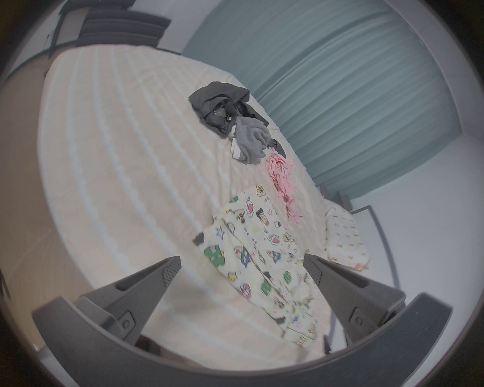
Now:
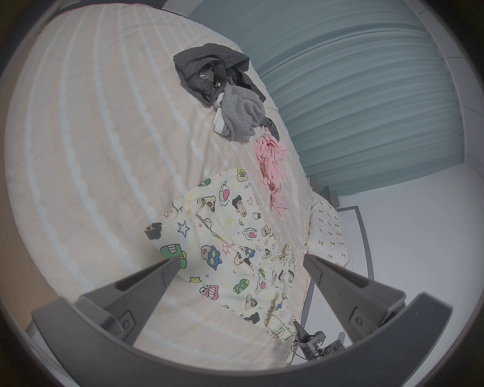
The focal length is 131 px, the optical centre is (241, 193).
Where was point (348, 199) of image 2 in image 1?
[360, 201]
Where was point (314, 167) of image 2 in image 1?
[321, 176]
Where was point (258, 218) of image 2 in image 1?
[278, 226]
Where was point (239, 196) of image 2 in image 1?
[261, 209]
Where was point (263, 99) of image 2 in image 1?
[266, 124]
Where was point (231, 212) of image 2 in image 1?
[256, 222]
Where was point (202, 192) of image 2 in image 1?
[233, 207]
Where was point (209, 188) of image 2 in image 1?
[237, 204]
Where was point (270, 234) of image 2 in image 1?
[291, 240]
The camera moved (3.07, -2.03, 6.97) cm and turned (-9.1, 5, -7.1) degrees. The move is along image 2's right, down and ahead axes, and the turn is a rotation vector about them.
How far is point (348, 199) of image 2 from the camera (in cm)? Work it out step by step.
Same point in image 1: (360, 201)
Lens distortion: too large to triangulate
Estimated depth ≈ 130.3 cm
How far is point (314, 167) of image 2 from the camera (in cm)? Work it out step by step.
Same point in image 1: (321, 176)
Lens distortion: too large to triangulate
Estimated depth ≈ 145.6 cm
